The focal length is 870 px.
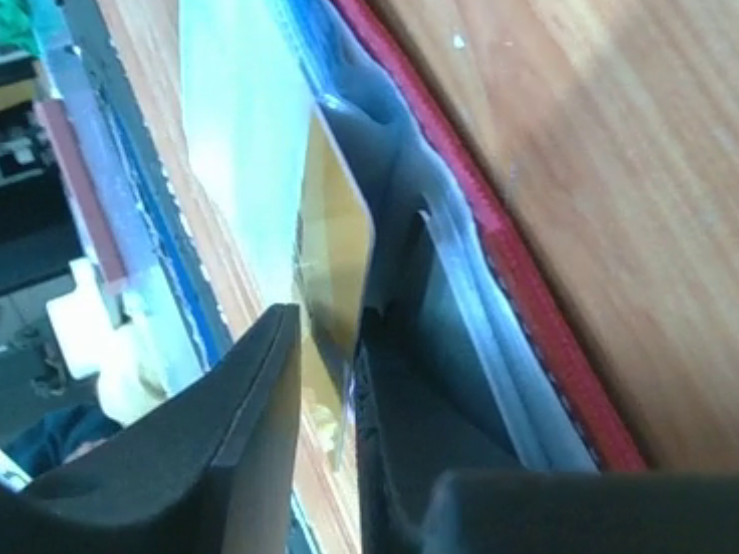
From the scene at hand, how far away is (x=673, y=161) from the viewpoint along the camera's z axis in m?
0.072

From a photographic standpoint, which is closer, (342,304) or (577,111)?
(577,111)

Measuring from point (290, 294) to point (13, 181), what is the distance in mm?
4916

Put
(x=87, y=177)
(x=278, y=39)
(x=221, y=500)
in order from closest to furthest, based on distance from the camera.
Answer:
(x=221, y=500), (x=278, y=39), (x=87, y=177)

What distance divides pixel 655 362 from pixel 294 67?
0.068 meters

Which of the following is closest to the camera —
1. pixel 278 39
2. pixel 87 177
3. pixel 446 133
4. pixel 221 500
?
pixel 221 500

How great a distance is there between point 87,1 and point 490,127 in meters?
0.364

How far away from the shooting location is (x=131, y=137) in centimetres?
42.4

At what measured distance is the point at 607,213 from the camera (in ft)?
0.275

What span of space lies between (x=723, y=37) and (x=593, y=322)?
0.125ft

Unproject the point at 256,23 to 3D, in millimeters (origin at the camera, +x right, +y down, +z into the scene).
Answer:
(-18, -41, 136)

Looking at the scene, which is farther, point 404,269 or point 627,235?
point 404,269

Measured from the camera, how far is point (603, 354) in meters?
0.094

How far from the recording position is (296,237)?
149 millimetres

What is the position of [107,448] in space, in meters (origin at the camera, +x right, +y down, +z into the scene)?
(-0.026, 0.017, 0.087)

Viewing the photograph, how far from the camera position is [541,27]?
0.082 m

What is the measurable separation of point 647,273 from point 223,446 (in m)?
0.044

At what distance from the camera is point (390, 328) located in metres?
0.127

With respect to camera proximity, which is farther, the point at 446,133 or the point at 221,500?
the point at 446,133

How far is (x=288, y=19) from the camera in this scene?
0.403 ft

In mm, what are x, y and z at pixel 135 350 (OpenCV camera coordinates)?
(-260, 80, 966)

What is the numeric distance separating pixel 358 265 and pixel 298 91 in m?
0.028

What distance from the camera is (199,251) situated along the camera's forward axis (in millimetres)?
347
